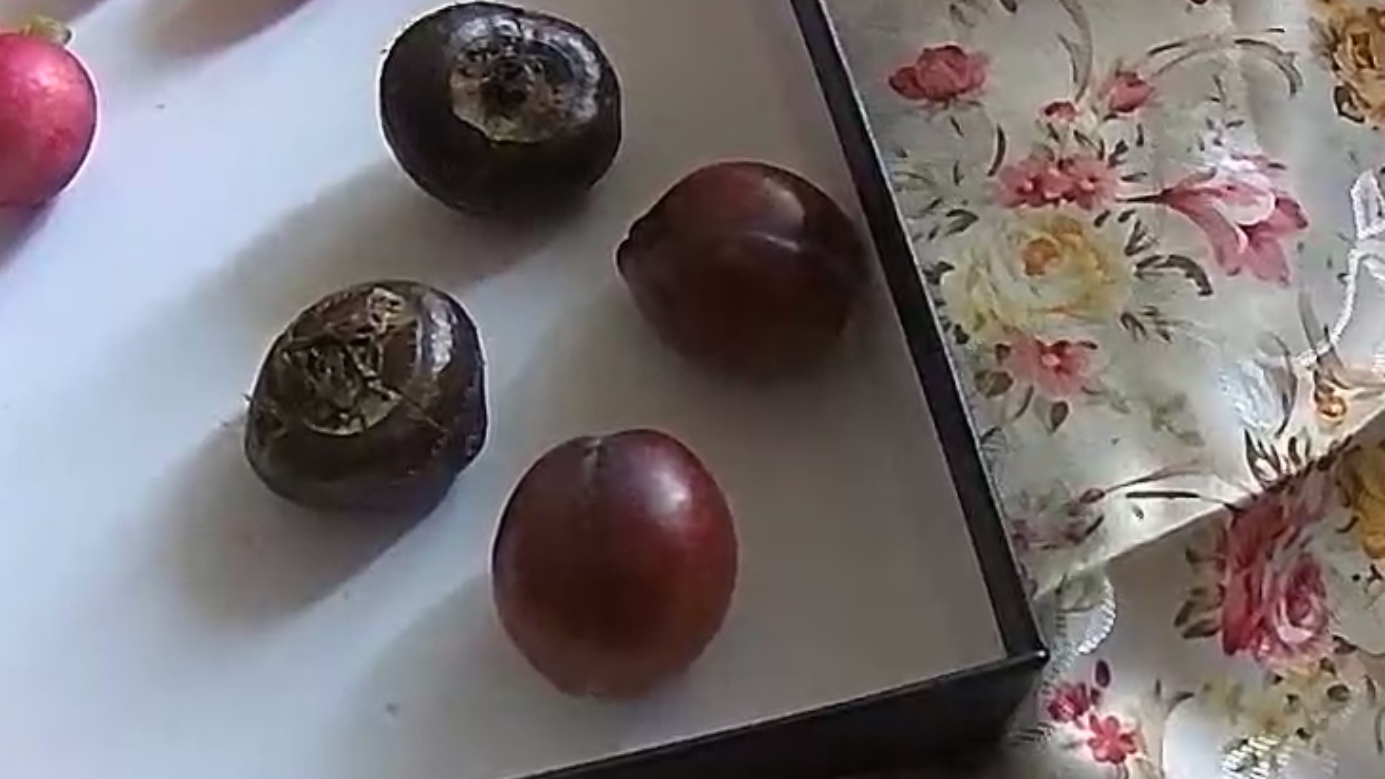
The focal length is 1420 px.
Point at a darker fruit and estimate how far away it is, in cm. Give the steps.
Location: (614, 540)
Edges: (596, 435), (632, 696)
Span in the image = √((632 − 596)² + (696 − 435)²) = 263 px
Physical span ≈ 3.9 cm
Depth = focal length × physical span / span in the image = 1420 × 3.9 / 263 = 21.1 cm
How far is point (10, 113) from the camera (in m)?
0.230
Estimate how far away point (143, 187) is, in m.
0.257
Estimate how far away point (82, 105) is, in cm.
24.2
